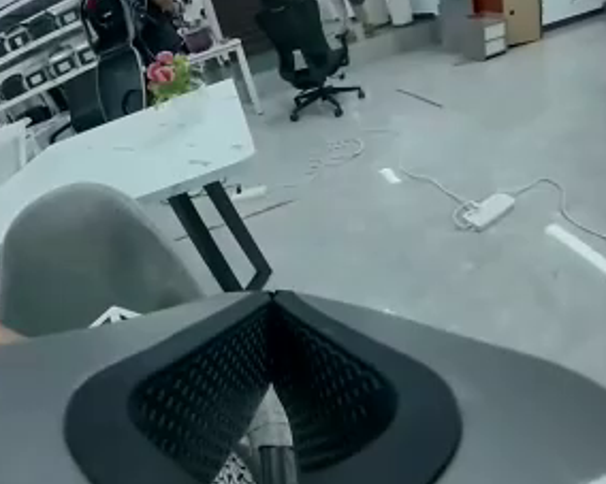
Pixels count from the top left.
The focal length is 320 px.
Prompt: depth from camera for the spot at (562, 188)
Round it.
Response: It's roughly 4 feet from the lens.

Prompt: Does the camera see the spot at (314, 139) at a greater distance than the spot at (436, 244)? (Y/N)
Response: Y.

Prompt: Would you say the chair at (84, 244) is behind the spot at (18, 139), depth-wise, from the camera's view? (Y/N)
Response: N.

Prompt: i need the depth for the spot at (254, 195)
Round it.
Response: Roughly 6 feet.

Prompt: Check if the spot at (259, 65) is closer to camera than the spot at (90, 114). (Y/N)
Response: N.

